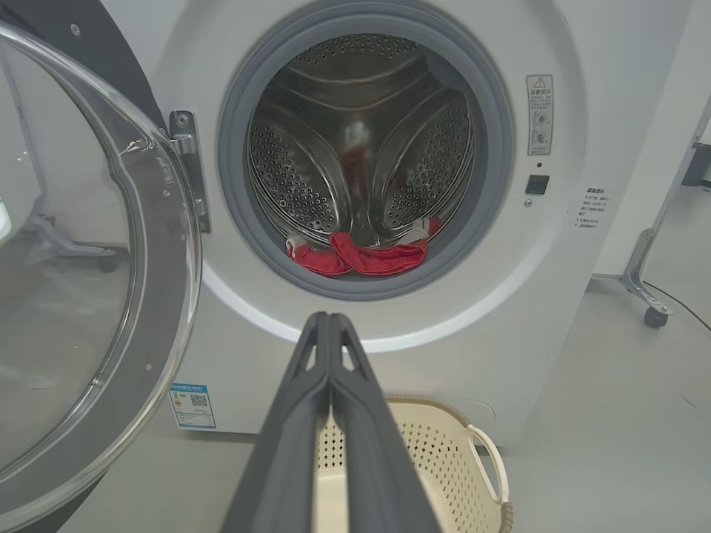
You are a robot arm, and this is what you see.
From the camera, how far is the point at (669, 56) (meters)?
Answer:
0.337 meters
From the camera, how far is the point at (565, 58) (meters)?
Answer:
0.353 meters
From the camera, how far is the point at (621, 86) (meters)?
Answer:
0.350 meters
